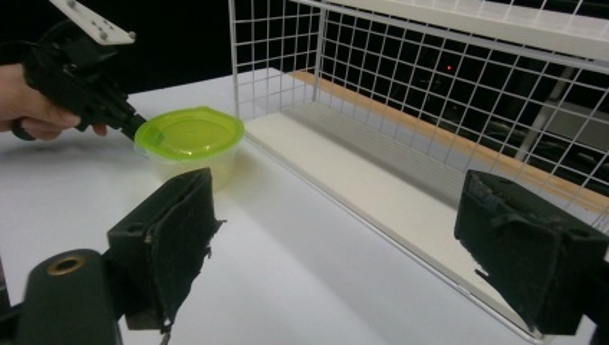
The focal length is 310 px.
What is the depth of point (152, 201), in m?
0.07
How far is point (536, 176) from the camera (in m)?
0.43
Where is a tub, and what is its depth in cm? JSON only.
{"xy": [191, 135], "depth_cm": 35.4}
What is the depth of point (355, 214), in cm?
32.6
